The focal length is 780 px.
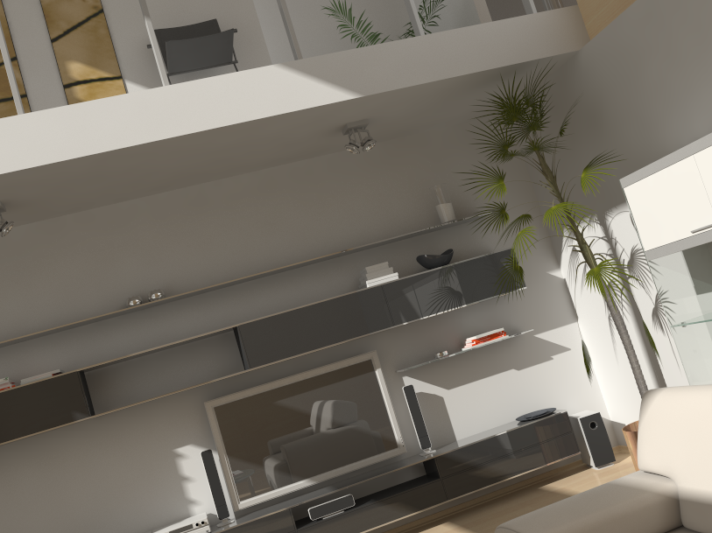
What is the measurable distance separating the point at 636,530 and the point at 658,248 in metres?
2.06

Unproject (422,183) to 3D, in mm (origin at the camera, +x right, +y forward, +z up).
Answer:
(495, 5798, 620)

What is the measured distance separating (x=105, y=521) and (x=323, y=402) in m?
1.58

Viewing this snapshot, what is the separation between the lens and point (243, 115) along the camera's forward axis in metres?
4.43

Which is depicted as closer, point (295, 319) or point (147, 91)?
point (147, 91)

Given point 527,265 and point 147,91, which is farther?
point 527,265

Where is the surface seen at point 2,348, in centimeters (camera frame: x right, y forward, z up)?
(-226, 494, -53)

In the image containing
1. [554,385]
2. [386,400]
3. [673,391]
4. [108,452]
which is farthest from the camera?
[554,385]

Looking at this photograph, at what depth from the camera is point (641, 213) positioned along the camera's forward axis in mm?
4207

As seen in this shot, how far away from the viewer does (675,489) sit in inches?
99.2

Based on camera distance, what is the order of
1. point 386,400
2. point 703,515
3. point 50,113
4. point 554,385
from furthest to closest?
point 554,385 > point 386,400 > point 50,113 > point 703,515

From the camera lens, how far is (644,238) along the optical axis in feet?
13.9

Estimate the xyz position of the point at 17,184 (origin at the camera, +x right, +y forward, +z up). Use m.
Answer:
(-1.88, 4.30, 0.46)

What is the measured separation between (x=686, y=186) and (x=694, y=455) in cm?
181

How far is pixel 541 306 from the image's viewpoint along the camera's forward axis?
19.2ft

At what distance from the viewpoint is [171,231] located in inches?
209

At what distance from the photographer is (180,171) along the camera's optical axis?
4979 mm

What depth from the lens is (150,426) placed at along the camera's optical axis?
506cm

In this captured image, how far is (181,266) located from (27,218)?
3.36 feet

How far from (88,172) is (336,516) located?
2.61m

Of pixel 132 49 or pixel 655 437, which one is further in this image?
pixel 132 49

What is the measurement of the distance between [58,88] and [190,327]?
6.16 ft

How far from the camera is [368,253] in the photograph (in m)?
5.61
